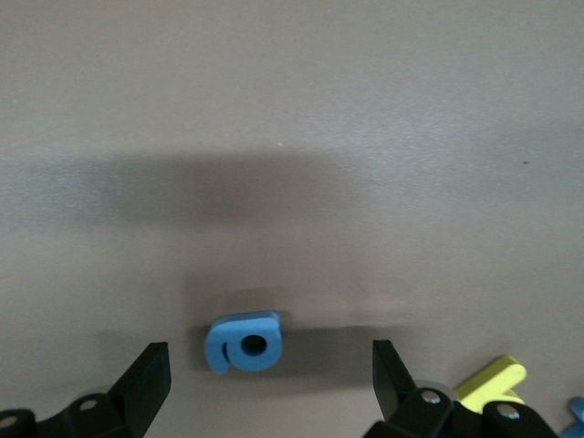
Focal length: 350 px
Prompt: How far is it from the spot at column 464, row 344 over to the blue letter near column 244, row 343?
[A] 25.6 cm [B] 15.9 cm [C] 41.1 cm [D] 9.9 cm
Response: D

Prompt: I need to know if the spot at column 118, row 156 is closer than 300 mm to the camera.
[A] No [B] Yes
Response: B

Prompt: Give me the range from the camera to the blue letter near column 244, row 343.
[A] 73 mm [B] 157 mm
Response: B

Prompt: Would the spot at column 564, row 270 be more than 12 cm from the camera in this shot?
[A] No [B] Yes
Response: B

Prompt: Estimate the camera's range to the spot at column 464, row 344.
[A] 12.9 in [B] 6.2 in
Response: B

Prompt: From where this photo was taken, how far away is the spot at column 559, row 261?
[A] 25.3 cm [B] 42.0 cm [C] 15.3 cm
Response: C

